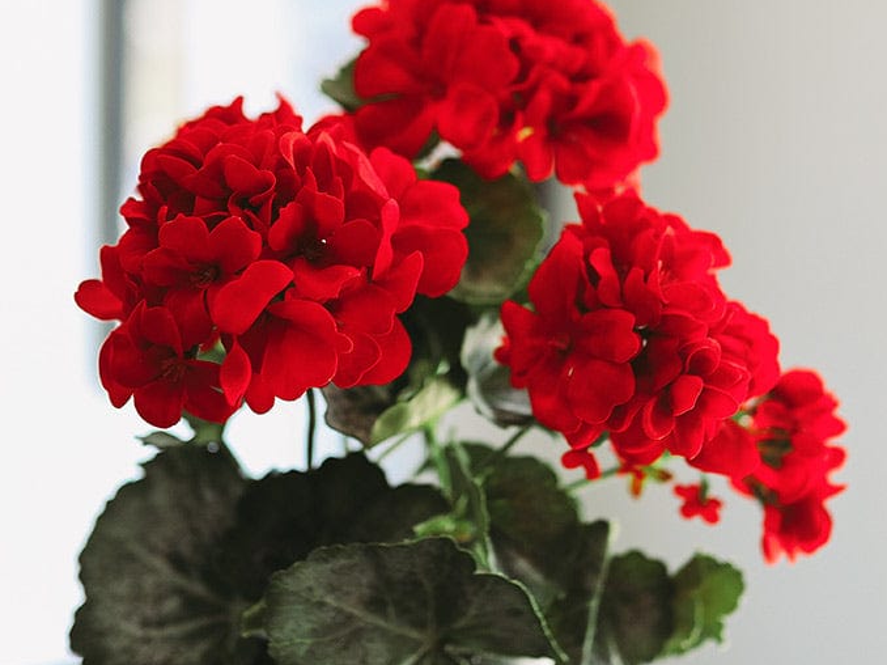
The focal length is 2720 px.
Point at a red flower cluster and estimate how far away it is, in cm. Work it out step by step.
Position in the image: (267, 267)
Opposite edges: (105, 342), (455, 191)
Size in pixels = sqrt((455 - 105)**2 + (342 - 191)**2) = 381 px
Real size ~ 12.1 cm
Depth = focal length * real size / size in pixels = 2720 * 12.1 / 381 = 86.4 cm
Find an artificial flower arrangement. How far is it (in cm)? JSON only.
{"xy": [404, 347], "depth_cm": 87.9}
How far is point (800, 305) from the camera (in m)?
1.571
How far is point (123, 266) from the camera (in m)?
0.871
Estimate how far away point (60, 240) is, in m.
1.572
